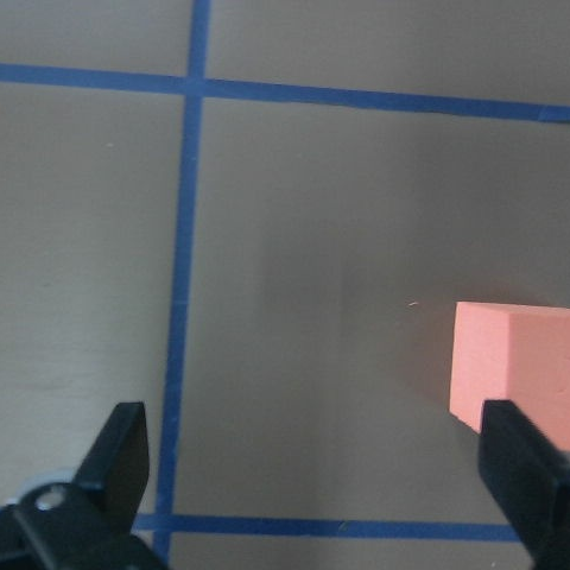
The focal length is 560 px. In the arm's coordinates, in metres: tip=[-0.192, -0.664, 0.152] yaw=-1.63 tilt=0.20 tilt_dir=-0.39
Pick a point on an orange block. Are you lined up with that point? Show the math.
Orange block: at (549, 359)
Spot straight below the gripper: (281, 350)
Offset right in the image ≈ 0.118 m
Offset up in the image ≈ 0.002 m
Image right, in the arm's axes = (cos(yaw), sin(yaw)) = (cos(-1.63), sin(-1.63)) = (-0.059, -0.998)
Image up, in the arm's axes = (-sin(yaw), cos(yaw)) = (0.998, -0.059)
Move = offset right × image right + offset up × image up = 0.118 × (-0.059, -0.998) + 0.002 × (0.998, -0.059) = (-0.005, -0.118) m
New position = tip + move = (-0.192, -0.664) + (-0.005, -0.118) = (-0.197, -0.782) m
Length of the move = √((-0.005)² + (-0.118)²) = 0.118 m
Lined up (within 0.02 m)? 0.118 ≥ 0.02, so no
